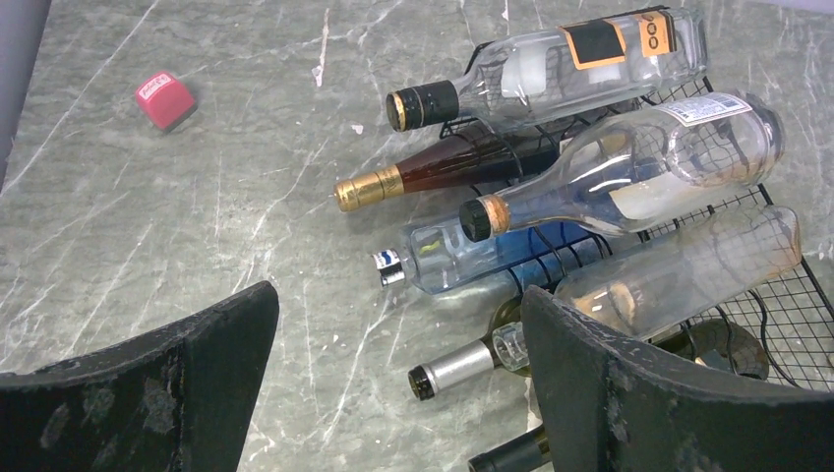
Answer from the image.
Operator: I need to line up with the small pink block. How far sideways? Roughly is fine.
Robot: Left: 9 inches
Operator: How far is the small pink block beyond where the jaws currently end, along the gripper axis? Roughly is fine.
Robot: 11 inches
Operator: Figure out the distance from the fingertips to the black cap located at (x=473, y=215). Roughly is fine.
Robot: 6 inches
